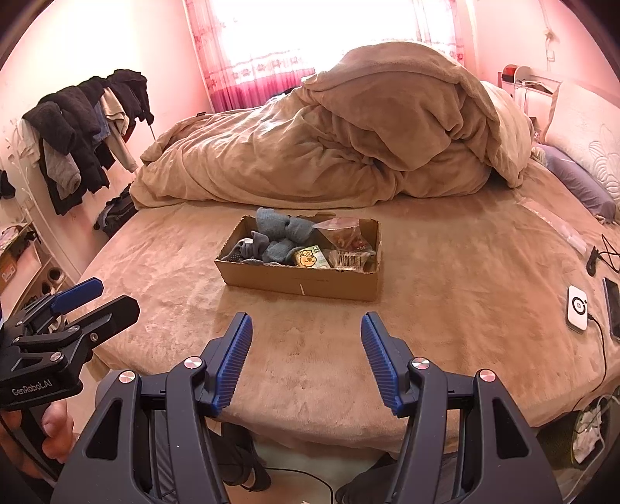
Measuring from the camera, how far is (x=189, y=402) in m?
0.060

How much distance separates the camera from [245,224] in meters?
0.450

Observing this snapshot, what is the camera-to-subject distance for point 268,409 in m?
0.265

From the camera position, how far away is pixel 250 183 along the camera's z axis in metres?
0.570

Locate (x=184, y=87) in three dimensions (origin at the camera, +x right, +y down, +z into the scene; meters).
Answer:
(-1.433, -1.966, 2.029)

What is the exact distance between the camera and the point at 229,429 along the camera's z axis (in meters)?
0.558

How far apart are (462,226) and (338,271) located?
12.85 inches

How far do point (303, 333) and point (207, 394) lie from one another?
0.268m

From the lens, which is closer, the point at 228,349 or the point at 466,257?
the point at 228,349

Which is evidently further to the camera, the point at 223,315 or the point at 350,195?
the point at 350,195

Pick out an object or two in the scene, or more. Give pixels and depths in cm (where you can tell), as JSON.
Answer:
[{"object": "phone", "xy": [612, 306]}, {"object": "shallow cardboard box", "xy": [298, 281], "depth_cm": 34.4}, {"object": "yellow-green snack packet", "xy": [310, 258], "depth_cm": 37.5}, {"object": "grey-blue plush shark", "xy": [281, 226], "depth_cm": 39.8}, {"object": "white charger", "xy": [577, 308]}, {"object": "heaped tan duvet", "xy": [349, 135], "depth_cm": 48.7}]

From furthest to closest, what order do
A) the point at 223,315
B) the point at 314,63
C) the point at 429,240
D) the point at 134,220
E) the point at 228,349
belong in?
the point at 314,63, the point at 134,220, the point at 429,240, the point at 223,315, the point at 228,349

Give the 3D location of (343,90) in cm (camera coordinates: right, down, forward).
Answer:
(6.8, -29.9, 36.0)

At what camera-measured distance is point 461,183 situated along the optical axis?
1.610 ft

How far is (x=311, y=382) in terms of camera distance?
277 mm

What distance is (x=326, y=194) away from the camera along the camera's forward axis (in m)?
0.544

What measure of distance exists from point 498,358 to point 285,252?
0.366 metres

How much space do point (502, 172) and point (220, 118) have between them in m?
1.033
